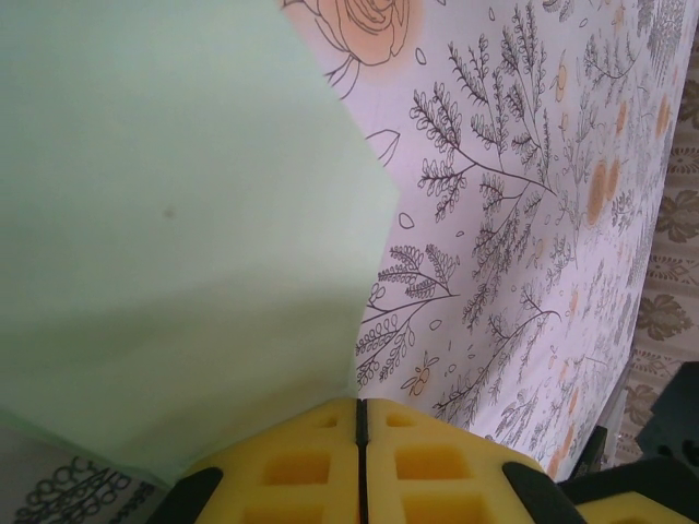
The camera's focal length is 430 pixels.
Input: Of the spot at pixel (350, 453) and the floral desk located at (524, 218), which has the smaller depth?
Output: spot at pixel (350, 453)
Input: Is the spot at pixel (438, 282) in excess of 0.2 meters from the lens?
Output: No.
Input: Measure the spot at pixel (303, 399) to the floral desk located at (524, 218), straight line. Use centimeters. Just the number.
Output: 11.8
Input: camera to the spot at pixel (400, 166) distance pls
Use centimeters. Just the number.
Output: 9.6
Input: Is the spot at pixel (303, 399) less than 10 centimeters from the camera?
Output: Yes.
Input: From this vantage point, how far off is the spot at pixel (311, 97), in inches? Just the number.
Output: 2.9
